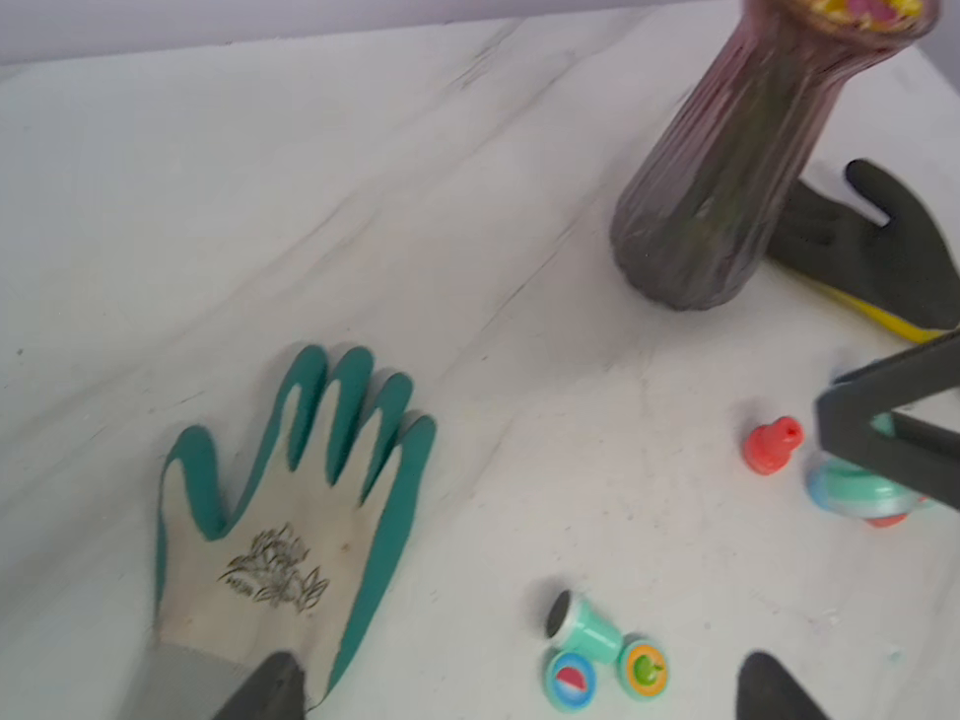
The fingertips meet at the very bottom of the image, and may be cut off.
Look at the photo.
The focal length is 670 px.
The glove at (x=296, y=541) sits 10.6 in from the gripper's fingertips.
Lining my fingers up with the vase at (x=725, y=181) takes a sideways move of 4.4 in right.
To be level with the vase at (x=725, y=181), the gripper must still advance 12.2 in.
